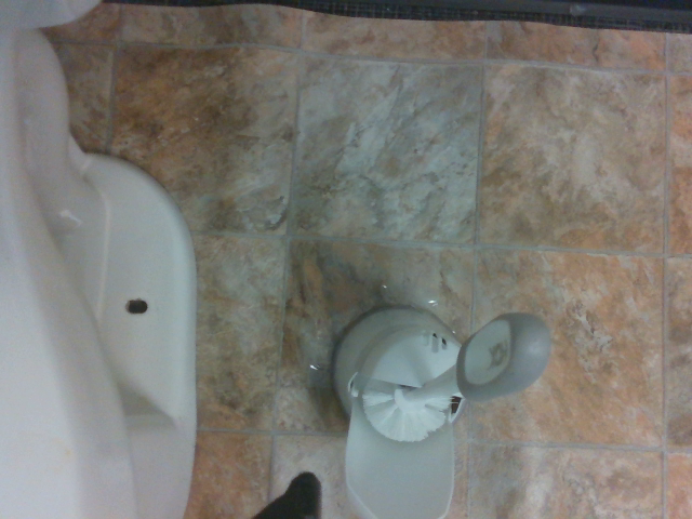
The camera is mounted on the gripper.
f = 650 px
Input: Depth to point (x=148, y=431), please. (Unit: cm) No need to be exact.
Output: 60 centimeters
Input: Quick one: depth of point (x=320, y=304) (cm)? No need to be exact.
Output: 68 centimeters
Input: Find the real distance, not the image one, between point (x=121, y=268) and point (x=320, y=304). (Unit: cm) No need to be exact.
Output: 20 centimeters
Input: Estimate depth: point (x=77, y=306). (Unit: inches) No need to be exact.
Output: 13 inches
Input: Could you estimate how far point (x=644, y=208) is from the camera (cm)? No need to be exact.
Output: 70 centimeters
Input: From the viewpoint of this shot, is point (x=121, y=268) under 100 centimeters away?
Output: yep
